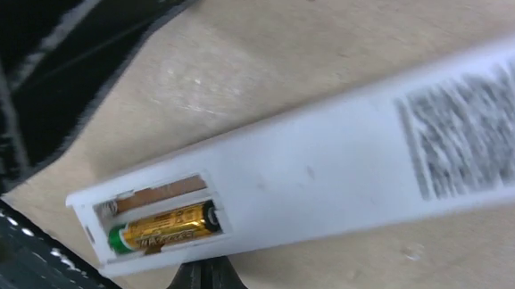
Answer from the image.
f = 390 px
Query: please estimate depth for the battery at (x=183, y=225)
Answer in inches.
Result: 5.0
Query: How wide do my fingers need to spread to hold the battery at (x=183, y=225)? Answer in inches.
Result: 0.4
